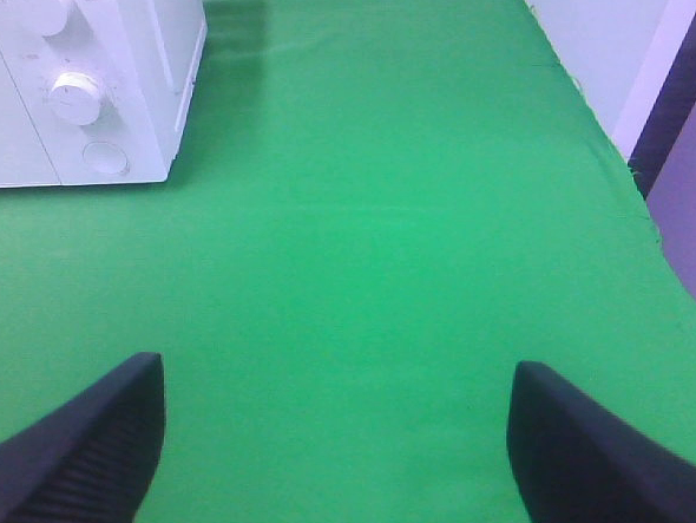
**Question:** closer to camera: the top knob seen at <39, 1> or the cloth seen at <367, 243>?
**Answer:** the top knob

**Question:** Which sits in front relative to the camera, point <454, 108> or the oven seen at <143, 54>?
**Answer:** the oven seen at <143, 54>

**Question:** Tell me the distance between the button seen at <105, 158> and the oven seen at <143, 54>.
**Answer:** 9.4 cm

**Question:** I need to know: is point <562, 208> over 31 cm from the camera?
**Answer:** yes

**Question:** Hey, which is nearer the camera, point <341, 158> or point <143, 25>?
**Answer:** point <143, 25>

